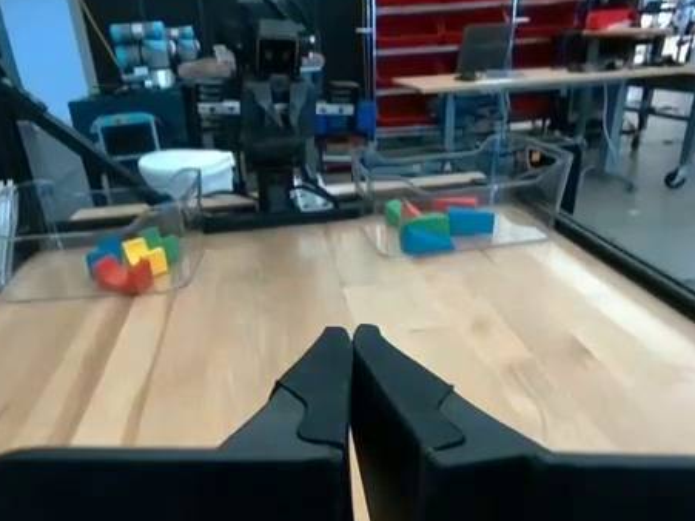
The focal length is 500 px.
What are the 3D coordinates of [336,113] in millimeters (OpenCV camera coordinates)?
(-13, -165, 560)

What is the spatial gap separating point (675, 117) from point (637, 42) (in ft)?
1.893

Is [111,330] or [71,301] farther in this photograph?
[71,301]

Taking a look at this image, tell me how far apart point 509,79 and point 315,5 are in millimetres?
1636

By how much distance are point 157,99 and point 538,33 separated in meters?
3.004

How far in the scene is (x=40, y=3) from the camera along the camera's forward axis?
13.963 ft

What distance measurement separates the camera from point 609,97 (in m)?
3.524

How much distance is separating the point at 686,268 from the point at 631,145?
2139mm

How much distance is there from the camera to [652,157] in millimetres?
4017

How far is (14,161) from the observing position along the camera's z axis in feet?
2.082

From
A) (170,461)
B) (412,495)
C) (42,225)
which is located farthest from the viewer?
(42,225)

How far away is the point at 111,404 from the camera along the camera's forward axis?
1.283 feet

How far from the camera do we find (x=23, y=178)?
65.3 cm

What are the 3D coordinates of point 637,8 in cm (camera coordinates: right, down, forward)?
(203.3, -178.0, 367.2)

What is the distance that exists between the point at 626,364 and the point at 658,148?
451.8cm

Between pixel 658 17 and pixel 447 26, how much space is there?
138.8 cm

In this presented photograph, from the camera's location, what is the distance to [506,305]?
1.684 ft

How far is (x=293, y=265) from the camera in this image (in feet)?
2.031

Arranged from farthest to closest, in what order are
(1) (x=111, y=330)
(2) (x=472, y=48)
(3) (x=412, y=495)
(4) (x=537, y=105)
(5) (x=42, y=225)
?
(4) (x=537, y=105), (2) (x=472, y=48), (5) (x=42, y=225), (1) (x=111, y=330), (3) (x=412, y=495)

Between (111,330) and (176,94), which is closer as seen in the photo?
(111,330)

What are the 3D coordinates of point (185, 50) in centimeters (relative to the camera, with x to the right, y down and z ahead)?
(-91.3, -118.4, 273.1)

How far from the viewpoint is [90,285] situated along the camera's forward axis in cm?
57.3
